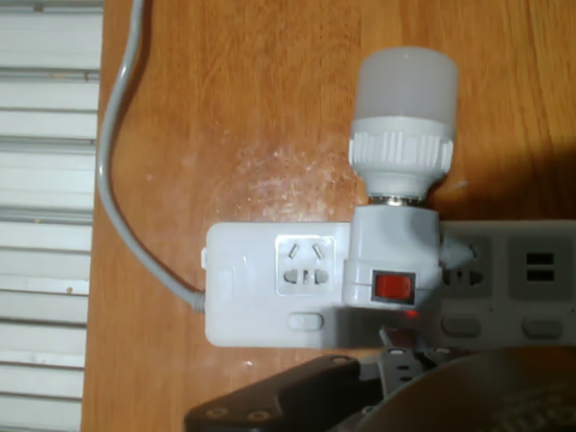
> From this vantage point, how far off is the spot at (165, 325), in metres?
0.343 m, roughly.
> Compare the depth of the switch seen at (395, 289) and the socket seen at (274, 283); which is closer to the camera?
The switch is the nearer one.
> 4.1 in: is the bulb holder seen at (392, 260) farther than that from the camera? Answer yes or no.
Yes
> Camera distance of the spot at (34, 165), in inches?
14.2 in or so.
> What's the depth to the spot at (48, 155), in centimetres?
About 36.0 cm from the camera.
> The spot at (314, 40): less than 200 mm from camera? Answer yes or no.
No
